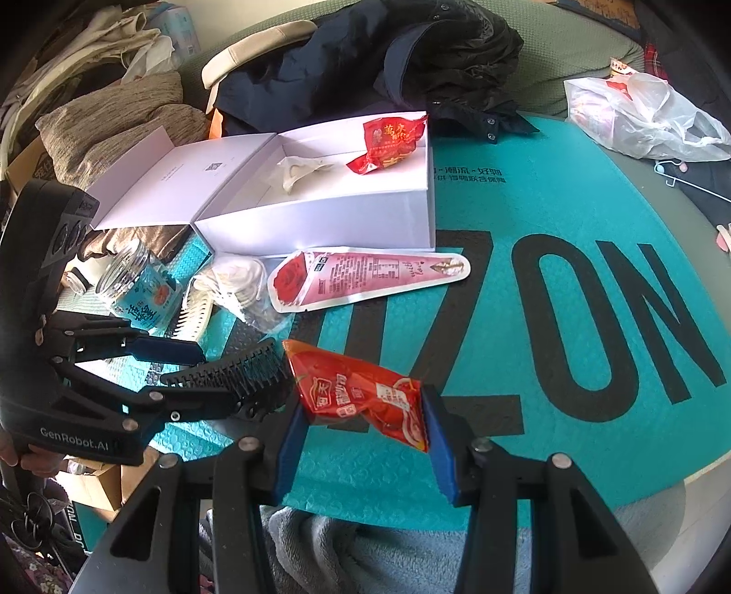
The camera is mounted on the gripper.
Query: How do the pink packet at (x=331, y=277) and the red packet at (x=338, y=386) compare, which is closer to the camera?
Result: The red packet is in front.
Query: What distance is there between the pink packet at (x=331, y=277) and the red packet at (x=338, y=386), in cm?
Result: ~11.4 cm
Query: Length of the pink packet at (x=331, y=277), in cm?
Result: Approximately 14.3 cm.
